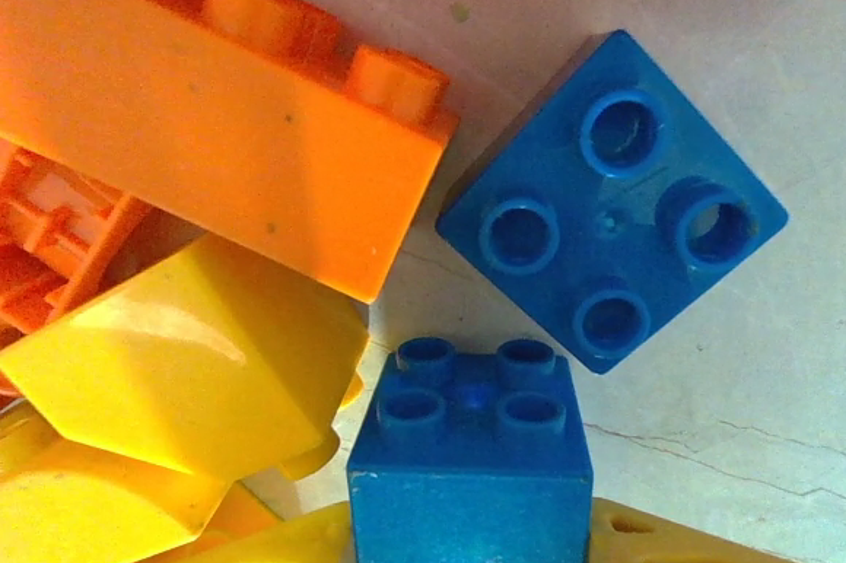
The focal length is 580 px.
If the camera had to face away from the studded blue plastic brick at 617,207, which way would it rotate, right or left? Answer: Left
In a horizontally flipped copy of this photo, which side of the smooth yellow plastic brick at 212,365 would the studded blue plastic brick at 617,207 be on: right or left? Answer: Left
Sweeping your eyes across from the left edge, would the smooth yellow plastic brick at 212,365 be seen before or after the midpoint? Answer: Before
